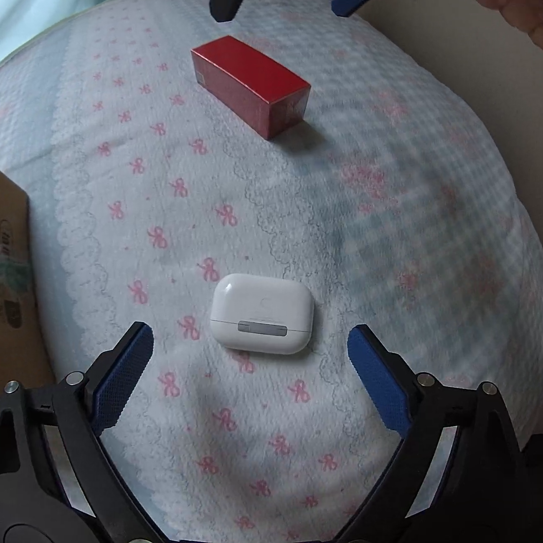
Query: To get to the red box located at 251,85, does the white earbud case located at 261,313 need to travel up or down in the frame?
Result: up
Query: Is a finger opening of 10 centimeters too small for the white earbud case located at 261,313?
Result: nope
